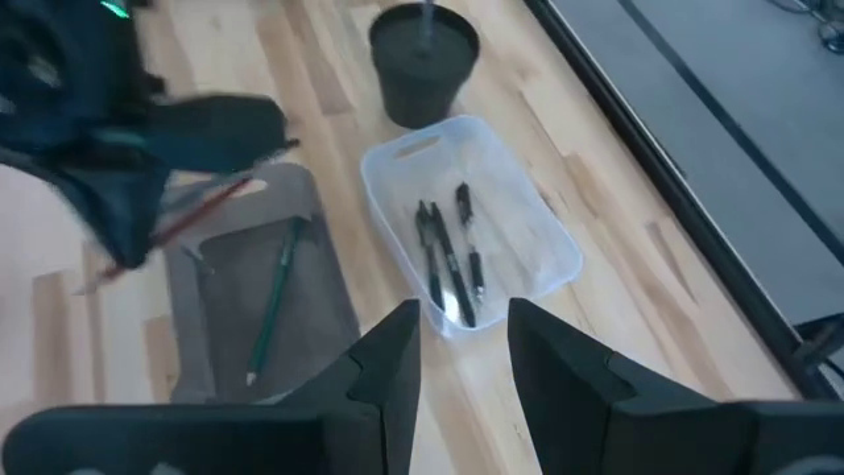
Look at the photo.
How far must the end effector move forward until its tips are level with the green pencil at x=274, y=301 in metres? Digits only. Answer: 0.261
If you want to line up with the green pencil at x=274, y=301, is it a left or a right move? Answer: left
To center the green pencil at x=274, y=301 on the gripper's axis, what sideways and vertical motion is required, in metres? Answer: left by 0.151, down by 0.140
